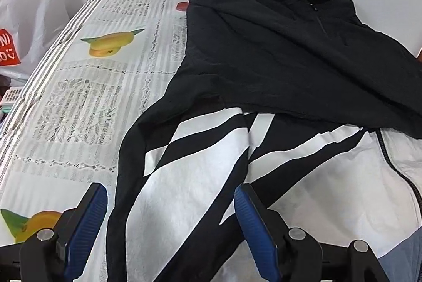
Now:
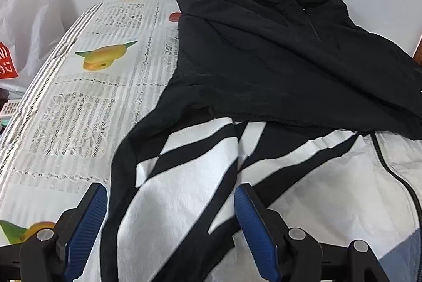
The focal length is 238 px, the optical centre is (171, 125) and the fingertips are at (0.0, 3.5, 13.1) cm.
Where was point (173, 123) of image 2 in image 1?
[184, 111]
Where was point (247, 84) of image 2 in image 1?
[256, 75]
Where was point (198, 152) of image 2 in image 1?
[208, 142]
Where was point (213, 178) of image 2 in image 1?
[223, 168]
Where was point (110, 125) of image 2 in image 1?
[117, 112]
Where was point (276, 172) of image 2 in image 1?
[285, 164]
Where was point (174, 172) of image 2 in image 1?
[184, 161]
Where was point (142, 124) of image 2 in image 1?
[151, 112]
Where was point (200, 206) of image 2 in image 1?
[210, 197]
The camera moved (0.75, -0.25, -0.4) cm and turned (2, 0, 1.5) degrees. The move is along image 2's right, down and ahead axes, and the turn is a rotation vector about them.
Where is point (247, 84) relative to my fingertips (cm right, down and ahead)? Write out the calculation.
In image 1: (256, 75)
Lens distortion: small
Corrected for the turn = (256, 75) rotated by (-2, 0, -1.5) degrees = (254, 81)
Disparity in x = 254 − 247 = 7 px, too small to triangulate
Depth ≈ 22.5 cm
Right of the camera ≈ 7.5 cm
Down from the camera ≈ -4.0 cm
Offset = (right, down, depth) − fingertips = (7.5, -4.0, 22.5) − (0.0, 3.5, 13.1) = (7.5, -7.5, 9.4) cm
Between the fingers? no
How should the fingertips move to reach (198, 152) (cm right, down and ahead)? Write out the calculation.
In image 1: (208, 142)
Lens distortion: small
Corrected for the turn = (208, 142) rotated by (-2, 0, -1.5) degrees = (209, 149)
Disparity in x = 209 − 198 = 11 px
Pixels from centre = 209 − 171 = 38 px
Depth = (focal length × move right − pixels from centre × move ahead) / disparity = (238 × 0.75 − 38 × (-0.4)) / 11 = (178.5 − (-15.2)) / 11 = 193.7 / 11 = 17.6 cm
Right of the camera = (x − centre x) × depth / focal length = (198 − 171) × 17.6 / 238 = 2.0 cm
Down from the camera = (y − centre y) × depth / focal length = (152 − 125) × 17.6 / 238 = 2.0 cm
Offset = (right, down, depth) − fingertips = (2.0, 2.0, 17.6) − (0.0, 3.5, 13.1) = (2.0, -1.5, 4.5) cm
Between the fingers? no
